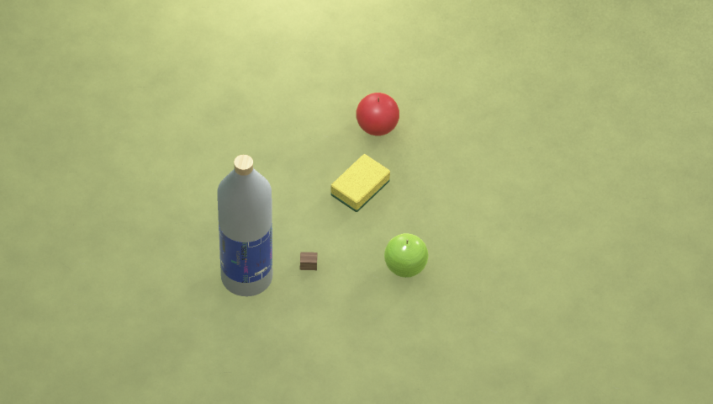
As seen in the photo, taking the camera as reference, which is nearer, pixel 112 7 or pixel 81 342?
pixel 81 342

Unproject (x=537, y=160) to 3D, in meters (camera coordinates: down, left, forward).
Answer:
(-0.074, -0.321, 3.931)

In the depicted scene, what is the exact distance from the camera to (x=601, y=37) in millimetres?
4110

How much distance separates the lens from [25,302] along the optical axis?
3722 mm

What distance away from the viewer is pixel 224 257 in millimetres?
3682

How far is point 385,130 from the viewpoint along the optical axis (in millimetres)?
3920

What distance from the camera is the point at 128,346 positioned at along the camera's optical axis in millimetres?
3674

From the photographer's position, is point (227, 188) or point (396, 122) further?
point (396, 122)

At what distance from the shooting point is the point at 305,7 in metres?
4.137

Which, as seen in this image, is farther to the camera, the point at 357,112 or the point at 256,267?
the point at 357,112

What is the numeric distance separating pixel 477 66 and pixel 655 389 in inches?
29.30

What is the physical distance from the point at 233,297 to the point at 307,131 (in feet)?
1.249

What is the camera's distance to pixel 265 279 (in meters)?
3.726

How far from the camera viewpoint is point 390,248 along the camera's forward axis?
3.735m

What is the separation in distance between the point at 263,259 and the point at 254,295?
9.1 cm

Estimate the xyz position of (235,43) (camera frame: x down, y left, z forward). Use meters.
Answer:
(-0.292, 0.222, 4.080)

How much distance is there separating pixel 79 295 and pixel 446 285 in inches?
24.45
